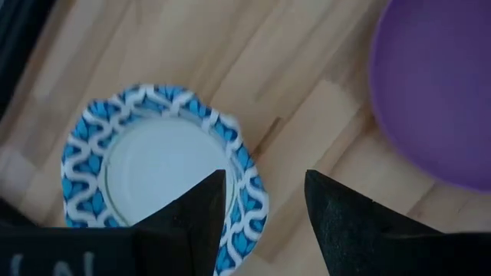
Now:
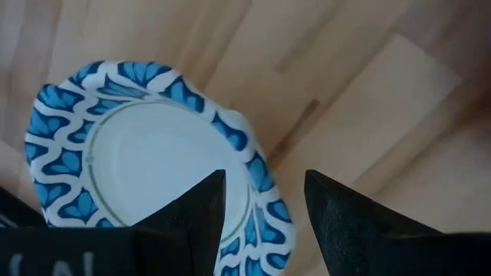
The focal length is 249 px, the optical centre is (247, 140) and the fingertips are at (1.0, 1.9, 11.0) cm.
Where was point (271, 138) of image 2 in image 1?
[250, 143]
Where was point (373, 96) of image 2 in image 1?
[314, 114]
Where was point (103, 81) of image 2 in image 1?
[142, 96]
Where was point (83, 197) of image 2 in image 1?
[96, 196]
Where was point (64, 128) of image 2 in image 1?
[97, 135]
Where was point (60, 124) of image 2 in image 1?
[96, 131]
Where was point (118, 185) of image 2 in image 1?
[126, 187]
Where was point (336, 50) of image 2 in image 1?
[291, 85]
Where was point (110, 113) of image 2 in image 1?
[132, 126]
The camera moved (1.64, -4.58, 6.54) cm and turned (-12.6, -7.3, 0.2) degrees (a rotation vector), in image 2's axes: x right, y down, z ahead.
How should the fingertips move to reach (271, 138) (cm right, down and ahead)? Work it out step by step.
Match in image 1: (250, 143)
Lens distortion: small
Corrected for the turn = (250, 143) rotated by (12.6, 7.3, -0.2) degrees = (282, 87)
Parallax in y = 87 − 138 = -51 px
Pixels from centre = 87 − 140 = -53 px
Depth = (focal length × move down − pixels from centre × move ahead) / parallax = (249 × (-4.58) − (-53) × 6.54) / (-51) = (-1140.42 − (-346.62)) / (-51) = -793.8 / (-51) = 15.6 cm
Right of the camera = (x − centre x) × depth / focal length = (271 − 247) × 15.6 / 249 = 1.5 cm
Down from the camera = (y − centre y) × depth / focal length = (138 − 140) × 15.6 / 249 = -0.1 cm
Offset = (right, down, depth) − fingertips = (1.5, -0.1, 15.6) − (1.0, 1.9, 11.0) = (0.5, -2.0, 4.6) cm
Would the fingertips close on that exact spot? no
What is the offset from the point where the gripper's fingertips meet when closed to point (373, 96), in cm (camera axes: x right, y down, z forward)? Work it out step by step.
Match in image 1: (314, 114)
Lens distortion: small
Corrected for the turn = (314, 114) rotated by (12.6, 7.3, -0.2) degrees = (354, 53)
Parallax in y = 53 − 96 = -43 px
Pixels from centre = 53 − 140 = -87 px
Depth = (focal length × move down − pixels from centre × move ahead) / parallax = (249 × (-4.58) − (-87) × 6.54) / (-43) = (-1140.42 − (-568.98)) / (-43) = -571.44 / (-43) = 13.3 cm
Right of the camera = (x − centre x) × depth / focal length = (373 − 247) × 13.3 / 249 = 6.7 cm
Down from the camera = (y − centre y) × depth / focal length = (96 − 140) × 13.3 / 249 = -2.4 cm
Offset = (right, down, depth) − fingertips = (6.7, -2.4, 13.3) − (1.0, 1.9, 11.0) = (5.7, -4.3, 2.3) cm
Would the fingertips close on that exact spot? no
